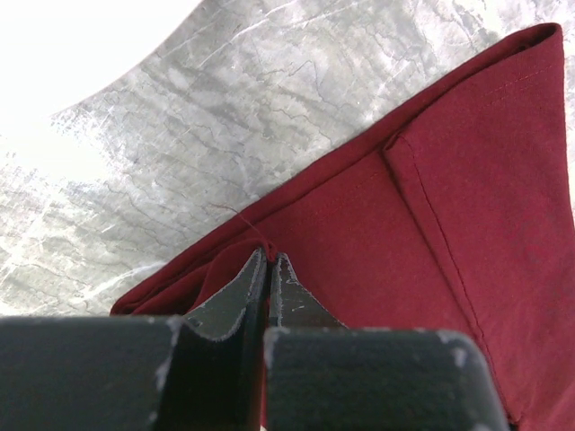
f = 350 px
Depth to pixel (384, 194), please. approximately 20 cm
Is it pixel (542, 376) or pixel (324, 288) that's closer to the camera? pixel (324, 288)
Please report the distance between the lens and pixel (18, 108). approximately 13 cm
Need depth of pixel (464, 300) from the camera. approximately 25 cm
